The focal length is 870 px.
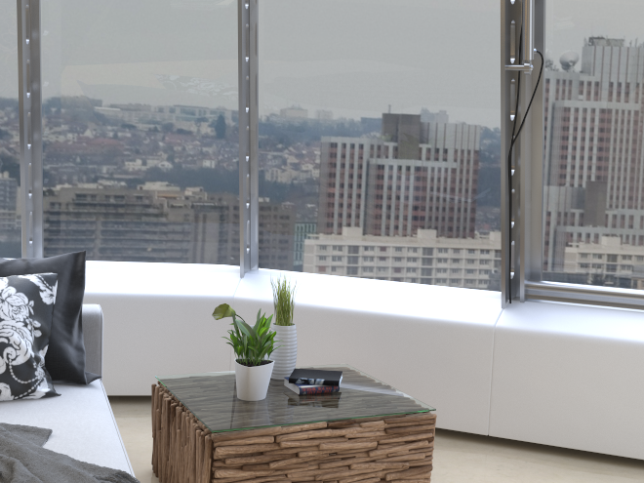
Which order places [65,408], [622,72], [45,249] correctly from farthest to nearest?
1. [45,249]
2. [622,72]
3. [65,408]

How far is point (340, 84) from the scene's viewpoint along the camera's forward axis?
4.92 m

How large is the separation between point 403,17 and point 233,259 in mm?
1907

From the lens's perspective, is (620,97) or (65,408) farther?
(620,97)

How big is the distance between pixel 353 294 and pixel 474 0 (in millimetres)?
1754

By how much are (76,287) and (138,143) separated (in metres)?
1.52

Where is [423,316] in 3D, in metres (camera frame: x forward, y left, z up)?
(4.62, -0.55, -0.40)

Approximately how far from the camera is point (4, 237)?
5.34m

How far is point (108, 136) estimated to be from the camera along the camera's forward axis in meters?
5.18

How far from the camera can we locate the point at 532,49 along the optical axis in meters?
4.13

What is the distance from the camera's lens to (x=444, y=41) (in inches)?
181

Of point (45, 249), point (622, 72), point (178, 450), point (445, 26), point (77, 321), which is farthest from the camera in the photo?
point (45, 249)

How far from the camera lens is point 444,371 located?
4.57 metres

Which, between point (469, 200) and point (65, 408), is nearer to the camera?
point (65, 408)

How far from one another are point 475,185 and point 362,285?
88cm

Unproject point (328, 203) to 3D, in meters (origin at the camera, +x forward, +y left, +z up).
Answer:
(5.21, -0.04, 0.23)

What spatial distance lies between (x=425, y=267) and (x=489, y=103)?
1063mm

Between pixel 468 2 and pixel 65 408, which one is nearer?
pixel 65 408

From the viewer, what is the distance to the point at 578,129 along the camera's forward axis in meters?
4.45

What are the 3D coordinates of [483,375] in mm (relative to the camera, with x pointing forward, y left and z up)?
(4482, -842, -697)

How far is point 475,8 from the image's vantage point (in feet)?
14.6

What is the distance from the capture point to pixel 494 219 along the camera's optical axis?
4812 mm

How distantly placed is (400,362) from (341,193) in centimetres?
110
